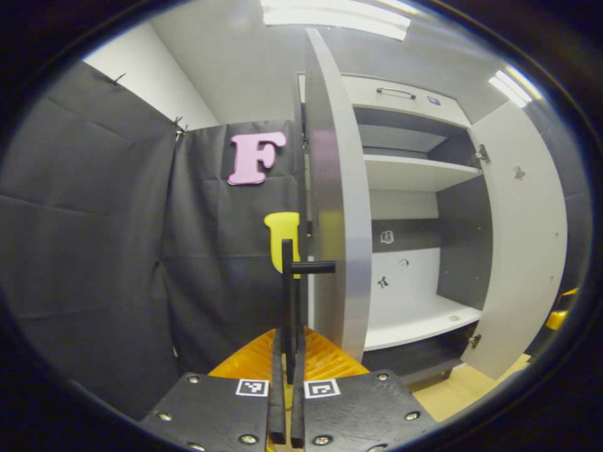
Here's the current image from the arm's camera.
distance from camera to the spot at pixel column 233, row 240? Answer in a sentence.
Seen from the camera, the spot at pixel column 233, row 240 lies at a depth of 463 mm.
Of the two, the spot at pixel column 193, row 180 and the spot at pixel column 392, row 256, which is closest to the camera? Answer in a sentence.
Of the spot at pixel column 193, row 180 and the spot at pixel column 392, row 256, the lower depth value goes to the spot at pixel column 392, row 256.
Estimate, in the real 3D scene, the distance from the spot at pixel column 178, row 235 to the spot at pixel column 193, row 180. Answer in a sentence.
A string stretched from the spot at pixel column 178, row 235 to the spot at pixel column 193, row 180 would measure 169 mm.
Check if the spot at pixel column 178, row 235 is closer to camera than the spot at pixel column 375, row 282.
No
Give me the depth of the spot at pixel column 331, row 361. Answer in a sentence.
The photo places the spot at pixel column 331, row 361 at a depth of 80 mm.
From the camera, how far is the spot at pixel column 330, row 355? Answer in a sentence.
The spot at pixel column 330, row 355 lies at roughly 87 mm from the camera.
